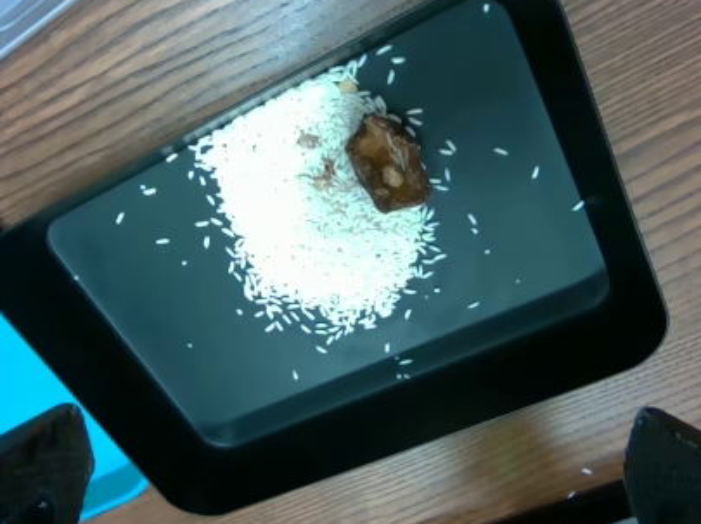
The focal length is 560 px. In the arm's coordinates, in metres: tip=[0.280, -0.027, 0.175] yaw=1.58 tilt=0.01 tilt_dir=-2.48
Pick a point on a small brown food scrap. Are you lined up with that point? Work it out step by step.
Small brown food scrap: pixel (385, 153)
Going straight down, the gripper lands at: (360, 160)
Offset right in the image: about 0.010 m
Offset up in the image: about 0.003 m
Image right, in the arm's axes = (cos(yaw), sin(yaw)) = (cos(1.58), sin(1.58)) = (-0.009, 1.000)
Image up, in the arm's axes = (-sin(yaw), cos(yaw)) = (-1.000, -0.009)
Move = offset right * image right + offset up * image up = 0.010 * (-0.009, 1.000) + 0.003 * (-1.000, -0.009) = (-0.003, 0.010) m
New position = tip + move = (0.280, -0.027) + (-0.003, 0.010) = (0.277, -0.017) m
Length of the move = sqrt((-0.003)^2 + 0.010^2) = 0.010 m
Lined up (within 0.02 m)? 0.010 < 0.02, so yes
